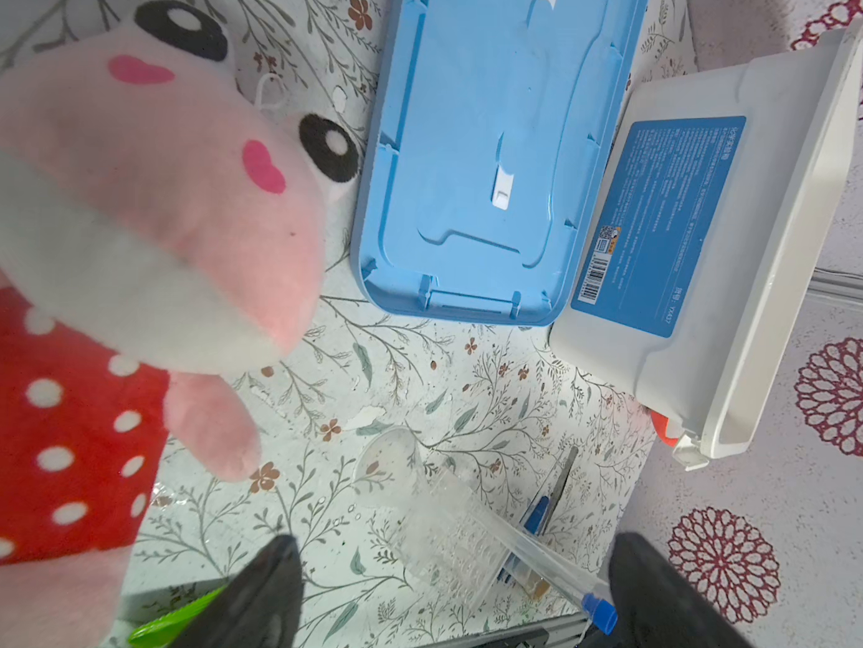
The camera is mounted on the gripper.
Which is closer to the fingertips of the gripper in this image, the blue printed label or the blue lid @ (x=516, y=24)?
blue lid
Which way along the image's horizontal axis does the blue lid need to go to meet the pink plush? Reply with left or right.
left
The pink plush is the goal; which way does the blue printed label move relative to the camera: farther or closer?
closer
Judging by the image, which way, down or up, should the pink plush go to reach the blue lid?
up
